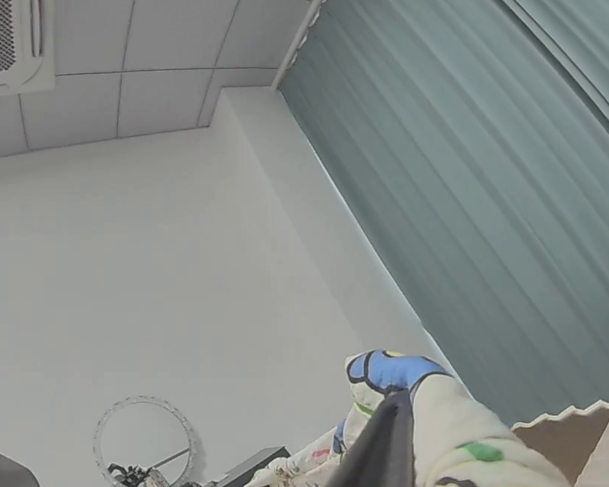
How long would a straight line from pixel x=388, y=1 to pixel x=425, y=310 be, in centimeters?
The distance is about 184 cm.
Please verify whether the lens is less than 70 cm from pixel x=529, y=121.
No.
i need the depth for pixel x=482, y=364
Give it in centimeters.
Depth: 206 cm.
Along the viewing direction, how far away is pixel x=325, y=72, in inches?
Roughly 96 in.
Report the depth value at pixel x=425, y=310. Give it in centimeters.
It's roughly 230 cm from the lens.
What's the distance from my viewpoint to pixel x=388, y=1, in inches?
I'd say 73 in.
